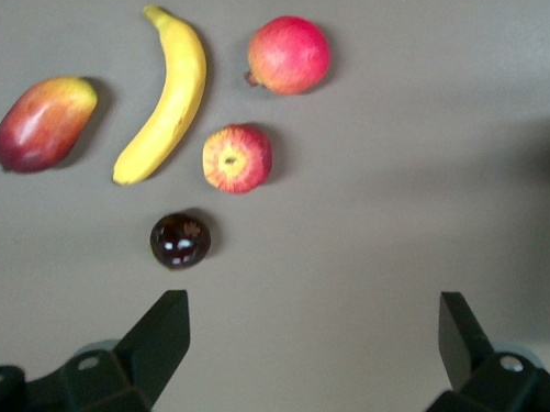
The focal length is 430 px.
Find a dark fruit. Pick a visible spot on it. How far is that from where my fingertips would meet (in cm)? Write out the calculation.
Where the fingertips would meet: at (313, 314), depth ~ 16.4 cm
Dark fruit: at (180, 240), depth ~ 43.3 cm
Ahead = object depth - fingertip depth = 43.3 - 16.4 = 26.9 cm
Right of the fingertips ~ -15.3 cm
Down from the fingertips ~ 2.6 cm
Distance = sqrt(ahead**2 + right**2 + down**2) = sqrt(26.9**2 + (-15.3)**2 + 2.6**2) = 31.1 cm
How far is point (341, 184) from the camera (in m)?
0.48
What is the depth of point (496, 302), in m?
0.50
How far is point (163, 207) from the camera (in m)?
0.48
